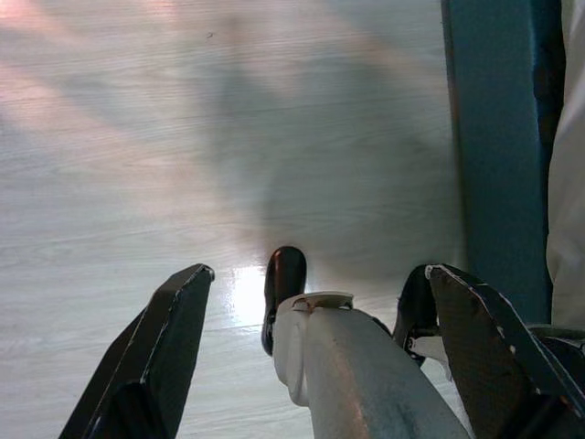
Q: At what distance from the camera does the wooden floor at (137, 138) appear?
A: 62.1 cm
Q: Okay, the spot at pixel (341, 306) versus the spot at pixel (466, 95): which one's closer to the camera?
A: The spot at pixel (341, 306)
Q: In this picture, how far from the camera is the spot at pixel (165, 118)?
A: 62.5 cm
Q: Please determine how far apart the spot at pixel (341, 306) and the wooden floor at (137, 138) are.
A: 47.4 cm
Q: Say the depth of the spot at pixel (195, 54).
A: 63.0 cm
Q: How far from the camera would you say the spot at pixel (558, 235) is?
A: 45.6 cm
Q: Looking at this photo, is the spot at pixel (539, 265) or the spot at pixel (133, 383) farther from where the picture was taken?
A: The spot at pixel (539, 265)
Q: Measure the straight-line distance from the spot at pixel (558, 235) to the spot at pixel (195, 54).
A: 60.4 cm
